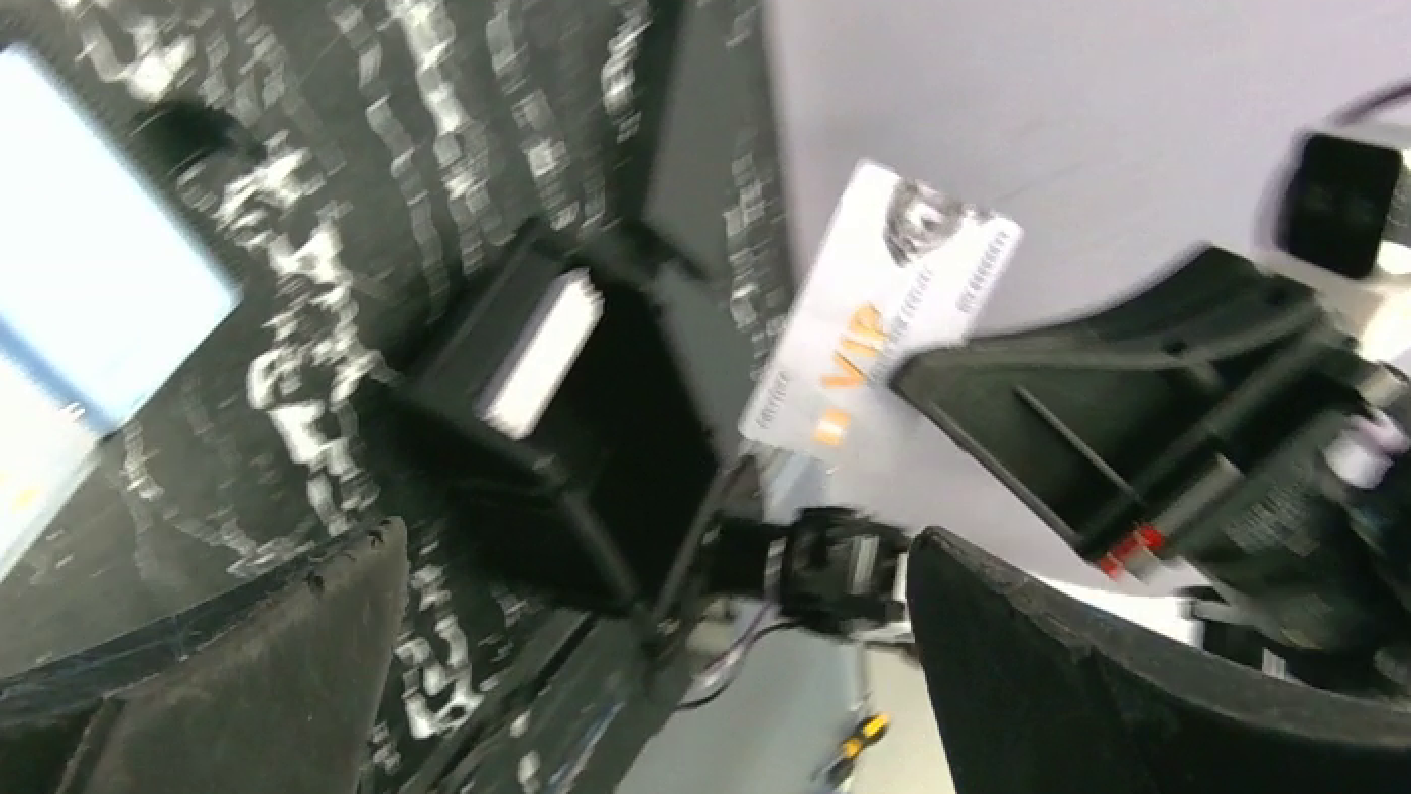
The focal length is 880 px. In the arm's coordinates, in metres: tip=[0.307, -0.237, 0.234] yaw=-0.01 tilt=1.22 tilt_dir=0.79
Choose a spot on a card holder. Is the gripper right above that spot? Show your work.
Card holder: pixel (11, 402)
Where the gripper would land: (22, 446)
Gap right in the image ≈ -0.002 m
Gap up in the image ≈ 0.012 m
Image right, in the arm's axes = (cos(yaw), sin(yaw)) = (cos(-0.01), sin(-0.01)) = (1.000, -0.010)
Image up, in the arm's axes = (-sin(yaw), cos(yaw)) = (0.010, 1.000)
Move = gap right × image right + gap up × image up = -0.002 × (1.000, -0.010) + 0.012 × (0.010, 1.000) = (-0.002, 0.012) m
Goal = tip + move = (0.307, -0.237) + (-0.002, 0.012) = (0.305, -0.225) m
Distance to move = √((-0.002)² + 0.012²) = 0.012 m
Lined up (within 0.02 m)? 0.012 < 0.02, so yes
